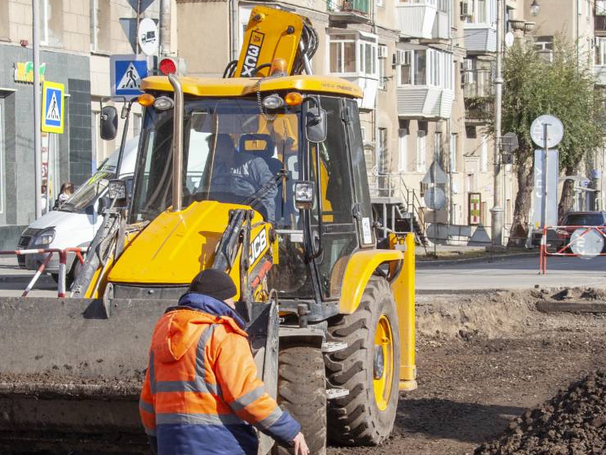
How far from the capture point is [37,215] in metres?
27.2

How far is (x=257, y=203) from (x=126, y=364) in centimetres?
182

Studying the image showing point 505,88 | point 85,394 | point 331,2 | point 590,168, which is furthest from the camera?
point 590,168

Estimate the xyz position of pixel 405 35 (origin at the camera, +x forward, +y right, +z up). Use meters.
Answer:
(51.15, 4.15, 7.75)

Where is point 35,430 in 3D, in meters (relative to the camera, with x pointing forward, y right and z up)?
(7.15, -1.50, -1.14)

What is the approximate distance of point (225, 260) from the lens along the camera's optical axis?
7.69m

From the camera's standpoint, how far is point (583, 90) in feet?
179

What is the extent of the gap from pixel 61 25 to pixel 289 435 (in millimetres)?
29937

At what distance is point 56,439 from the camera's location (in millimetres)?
7174

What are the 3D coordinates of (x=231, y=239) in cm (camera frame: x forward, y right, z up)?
(777, -44, -8)

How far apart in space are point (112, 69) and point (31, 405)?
14.0 m

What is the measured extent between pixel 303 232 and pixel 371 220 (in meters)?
1.43

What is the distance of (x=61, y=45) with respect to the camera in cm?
3406

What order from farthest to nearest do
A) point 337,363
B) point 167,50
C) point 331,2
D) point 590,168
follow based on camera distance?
point 590,168
point 331,2
point 167,50
point 337,363

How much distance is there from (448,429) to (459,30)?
5053cm

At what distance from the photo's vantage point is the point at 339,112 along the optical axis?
946 cm

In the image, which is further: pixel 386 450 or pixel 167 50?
pixel 167 50

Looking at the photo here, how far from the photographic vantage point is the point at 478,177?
62071 mm

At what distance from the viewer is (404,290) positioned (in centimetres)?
1104

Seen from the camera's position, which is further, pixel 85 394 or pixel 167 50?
pixel 167 50

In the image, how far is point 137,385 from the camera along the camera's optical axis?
695 centimetres

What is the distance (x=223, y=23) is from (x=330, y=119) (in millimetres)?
29700

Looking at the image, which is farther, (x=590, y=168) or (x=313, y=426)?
(x=590, y=168)
